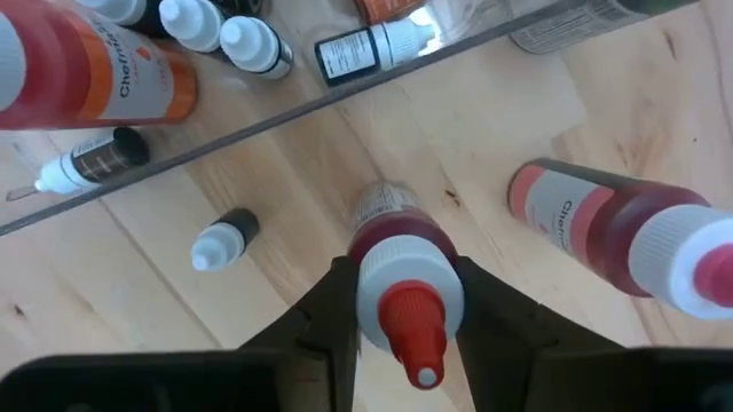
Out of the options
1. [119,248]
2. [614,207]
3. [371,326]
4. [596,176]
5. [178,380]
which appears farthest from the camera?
[119,248]

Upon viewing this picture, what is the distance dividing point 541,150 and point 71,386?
0.19m

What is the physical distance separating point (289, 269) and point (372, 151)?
0.07m

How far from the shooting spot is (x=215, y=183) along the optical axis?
0.18m

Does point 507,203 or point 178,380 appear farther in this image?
point 507,203

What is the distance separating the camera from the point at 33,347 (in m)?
0.20

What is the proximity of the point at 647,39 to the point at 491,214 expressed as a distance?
10.5 cm

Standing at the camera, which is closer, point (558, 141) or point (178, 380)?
point (178, 380)

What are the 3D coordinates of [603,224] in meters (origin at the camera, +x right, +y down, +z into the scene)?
(0.073, 0.005, 0.113)

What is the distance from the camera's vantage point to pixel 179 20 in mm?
120

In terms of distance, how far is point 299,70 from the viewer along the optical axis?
16.7 cm

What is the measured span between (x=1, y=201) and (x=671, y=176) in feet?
1.08

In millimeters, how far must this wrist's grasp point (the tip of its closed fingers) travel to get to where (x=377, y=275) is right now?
26

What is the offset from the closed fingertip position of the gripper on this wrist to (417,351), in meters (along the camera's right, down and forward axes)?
(-0.001, 0.009, -0.039)

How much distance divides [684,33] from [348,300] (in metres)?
0.20

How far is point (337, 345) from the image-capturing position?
2.63 inches

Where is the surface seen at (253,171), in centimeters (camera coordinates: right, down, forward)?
(-5.5, -1.8, 17.8)

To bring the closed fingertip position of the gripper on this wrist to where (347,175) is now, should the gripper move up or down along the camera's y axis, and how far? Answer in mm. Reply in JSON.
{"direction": "up", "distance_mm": 34}

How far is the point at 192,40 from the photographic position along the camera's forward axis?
0.12 m

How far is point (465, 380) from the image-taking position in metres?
0.21

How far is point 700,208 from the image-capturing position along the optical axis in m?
0.10

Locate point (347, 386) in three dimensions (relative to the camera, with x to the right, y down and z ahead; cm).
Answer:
(-0.4, 3.8, 7.9)

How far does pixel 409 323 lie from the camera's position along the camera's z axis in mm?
75

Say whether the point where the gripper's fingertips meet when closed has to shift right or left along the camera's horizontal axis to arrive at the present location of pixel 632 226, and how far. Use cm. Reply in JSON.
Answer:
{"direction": "right", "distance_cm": 6.5}

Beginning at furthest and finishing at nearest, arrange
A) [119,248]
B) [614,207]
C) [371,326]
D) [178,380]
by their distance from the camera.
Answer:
[119,248] > [614,207] > [371,326] > [178,380]

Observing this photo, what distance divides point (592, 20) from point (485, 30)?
0.182 ft

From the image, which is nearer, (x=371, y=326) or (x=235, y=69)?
(x=371, y=326)
